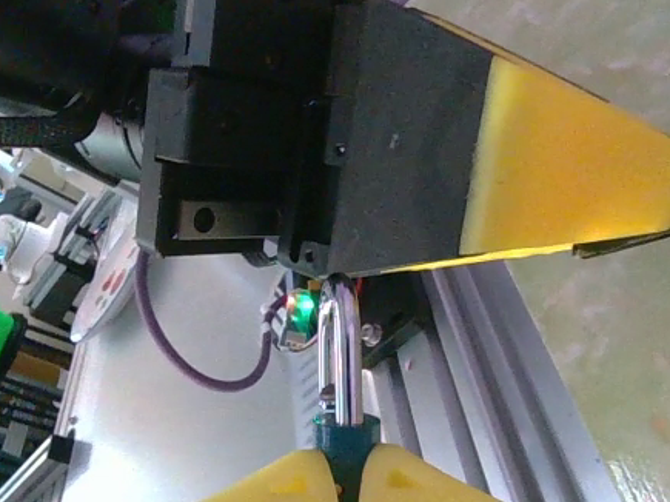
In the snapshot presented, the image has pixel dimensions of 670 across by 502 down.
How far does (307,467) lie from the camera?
0.272 feet

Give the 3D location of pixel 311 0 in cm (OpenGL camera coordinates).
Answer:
(-0.5, 5.5, -13.1)

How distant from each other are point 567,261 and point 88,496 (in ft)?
1.738

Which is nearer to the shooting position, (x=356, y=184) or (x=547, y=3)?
(x=356, y=184)

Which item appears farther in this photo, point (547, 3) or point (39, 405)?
point (39, 405)

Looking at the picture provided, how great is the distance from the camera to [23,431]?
289.5 centimetres

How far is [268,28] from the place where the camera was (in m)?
0.126

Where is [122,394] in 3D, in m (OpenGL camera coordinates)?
(-0.231, -0.156, -0.650)

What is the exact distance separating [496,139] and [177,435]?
46.7 cm

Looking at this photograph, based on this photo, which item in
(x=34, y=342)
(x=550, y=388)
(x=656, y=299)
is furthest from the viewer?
(x=34, y=342)

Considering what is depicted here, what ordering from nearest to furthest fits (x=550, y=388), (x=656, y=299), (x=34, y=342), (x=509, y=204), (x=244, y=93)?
(x=509, y=204) → (x=244, y=93) → (x=656, y=299) → (x=550, y=388) → (x=34, y=342)

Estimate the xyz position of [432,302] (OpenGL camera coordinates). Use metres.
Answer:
(0.054, -0.029, -0.335)

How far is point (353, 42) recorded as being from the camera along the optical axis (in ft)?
0.412

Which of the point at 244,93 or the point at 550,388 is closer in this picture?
the point at 244,93

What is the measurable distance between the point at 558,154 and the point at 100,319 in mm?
754

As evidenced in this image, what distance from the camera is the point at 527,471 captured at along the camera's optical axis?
0.816ft

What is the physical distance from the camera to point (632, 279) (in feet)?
0.810

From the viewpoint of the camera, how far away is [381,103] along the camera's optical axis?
11.6 centimetres

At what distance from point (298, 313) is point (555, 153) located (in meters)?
0.326

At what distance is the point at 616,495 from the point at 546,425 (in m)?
0.042

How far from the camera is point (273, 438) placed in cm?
39.3

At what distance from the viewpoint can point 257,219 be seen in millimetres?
146

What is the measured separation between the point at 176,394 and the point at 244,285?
0.117 meters
